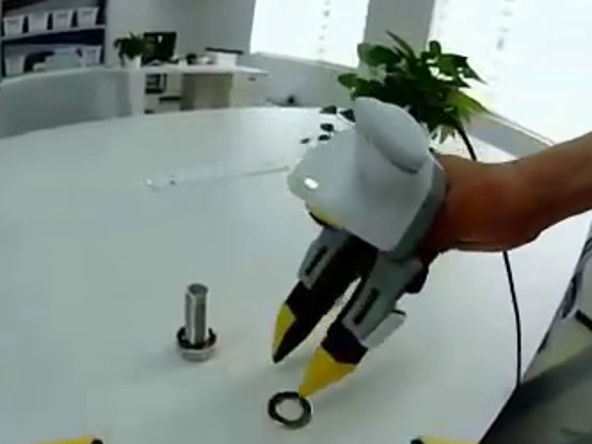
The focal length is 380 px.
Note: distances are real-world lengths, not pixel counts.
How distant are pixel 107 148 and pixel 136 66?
2.627 m

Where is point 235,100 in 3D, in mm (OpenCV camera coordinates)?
(-492, -1060, 3105)

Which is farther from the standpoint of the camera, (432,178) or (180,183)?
(180,183)

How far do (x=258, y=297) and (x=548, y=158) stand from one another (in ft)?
1.010

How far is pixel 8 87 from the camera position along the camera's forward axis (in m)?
0.842

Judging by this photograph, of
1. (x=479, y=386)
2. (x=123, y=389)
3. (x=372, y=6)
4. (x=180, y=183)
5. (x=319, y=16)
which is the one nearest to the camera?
(x=123, y=389)

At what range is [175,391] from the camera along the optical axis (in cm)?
26.7

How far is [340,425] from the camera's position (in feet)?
0.875

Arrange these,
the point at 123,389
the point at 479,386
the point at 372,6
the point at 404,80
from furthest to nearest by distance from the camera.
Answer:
the point at 372,6
the point at 404,80
the point at 479,386
the point at 123,389

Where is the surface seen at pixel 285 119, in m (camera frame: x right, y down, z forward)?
(-0.031, -0.358, 1.285)

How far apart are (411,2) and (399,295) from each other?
3210 millimetres

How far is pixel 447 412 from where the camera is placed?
0.292 metres

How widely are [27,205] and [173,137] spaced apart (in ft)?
1.531

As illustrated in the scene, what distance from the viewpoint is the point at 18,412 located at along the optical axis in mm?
205

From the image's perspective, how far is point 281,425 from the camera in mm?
258

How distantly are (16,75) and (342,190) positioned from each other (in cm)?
488.2

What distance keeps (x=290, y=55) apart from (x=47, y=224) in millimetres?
3836

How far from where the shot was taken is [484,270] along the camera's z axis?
552mm

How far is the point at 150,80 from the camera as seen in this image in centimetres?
359.5

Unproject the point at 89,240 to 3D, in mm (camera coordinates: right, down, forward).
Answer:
(-266, 18, 437)

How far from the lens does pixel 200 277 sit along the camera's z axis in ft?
1.337

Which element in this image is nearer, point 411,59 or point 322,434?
point 322,434

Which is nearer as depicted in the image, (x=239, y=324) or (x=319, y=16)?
(x=239, y=324)
